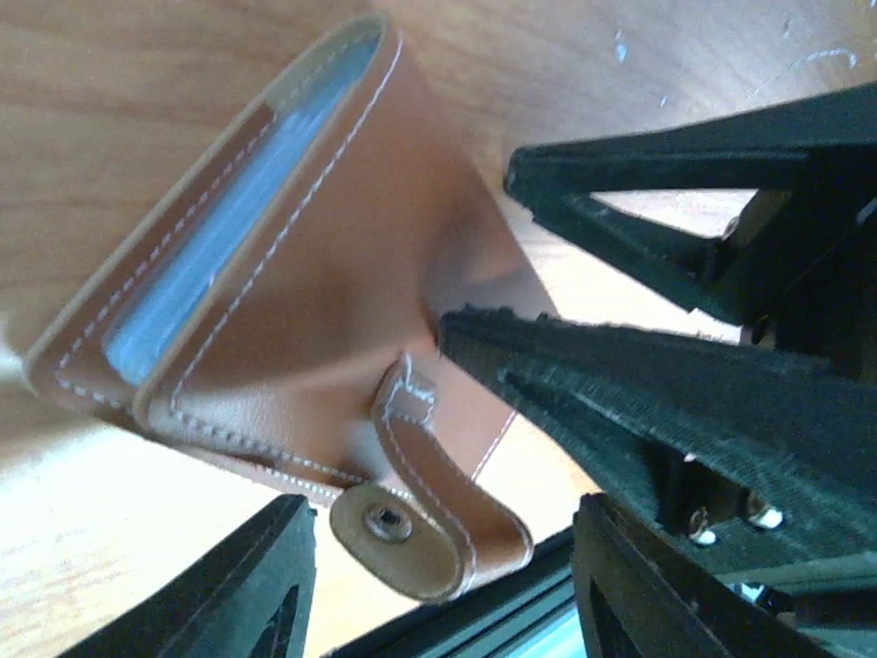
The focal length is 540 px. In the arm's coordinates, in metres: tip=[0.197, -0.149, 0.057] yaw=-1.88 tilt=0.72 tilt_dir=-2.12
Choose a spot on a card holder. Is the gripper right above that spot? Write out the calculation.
Card holder: pixel (293, 273)
Spot straight below the gripper: (441, 526)
Offset right in the image ≈ -0.008 m
Offset up in the image ≈ 0.045 m
Image right, in the arm's axes = (cos(yaw), sin(yaw)) = (cos(-1.88), sin(-1.88)) = (-0.304, -0.953)
Image up, in the arm's axes = (-sin(yaw), cos(yaw)) = (0.953, -0.304)
Move = offset right · image right + offset up · image up = -0.008 · (-0.304, -0.953) + 0.045 · (0.953, -0.304) = (0.045, -0.006) m
New position = tip + move = (0.197, -0.149) + (0.045, -0.006) = (0.242, -0.155) m
Distance to move = √(0.045² + (-0.006)²) = 0.045 m
Lined up (within 0.02 m)? 0.045 ≥ 0.02, so no
